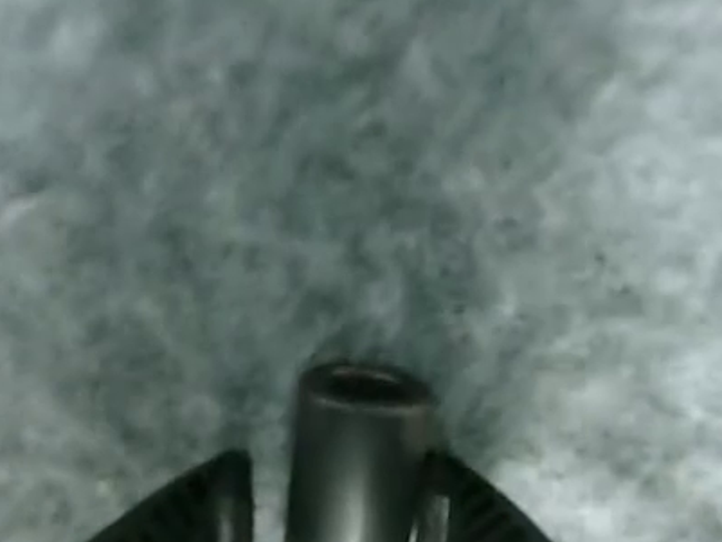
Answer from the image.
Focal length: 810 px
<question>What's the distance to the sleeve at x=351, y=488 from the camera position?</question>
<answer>10.0cm.</answer>
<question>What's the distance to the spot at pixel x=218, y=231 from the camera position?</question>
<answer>10.6cm.</answer>
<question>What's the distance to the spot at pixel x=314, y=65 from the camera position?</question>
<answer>10.2cm.</answer>
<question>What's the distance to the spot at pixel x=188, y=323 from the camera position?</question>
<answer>10.9cm.</answer>
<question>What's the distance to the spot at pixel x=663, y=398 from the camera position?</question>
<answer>11.5cm.</answer>
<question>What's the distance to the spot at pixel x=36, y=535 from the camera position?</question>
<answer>11.6cm.</answer>
